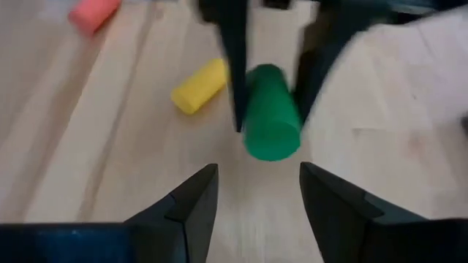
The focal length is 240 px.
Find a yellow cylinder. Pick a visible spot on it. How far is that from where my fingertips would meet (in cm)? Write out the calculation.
Where the fingertips would meet: pixel (257, 173), depth ≈ 10.9 cm
Yellow cylinder: pixel (205, 83), depth ≈ 22.5 cm
Ahead = object depth - fingertip depth = 22.5 - 10.9 = 11.6 cm
Right of the fingertips ≈ -3.8 cm
Down from the fingertips ≈ -6.6 cm
Straight-line distance = √(ahead² + right² + down²) = √(11.6² + (-3.8)² + (-6.6)²) = 13.9 cm
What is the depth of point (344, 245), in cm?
6.9
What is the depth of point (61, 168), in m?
0.199
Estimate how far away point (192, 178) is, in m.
0.088
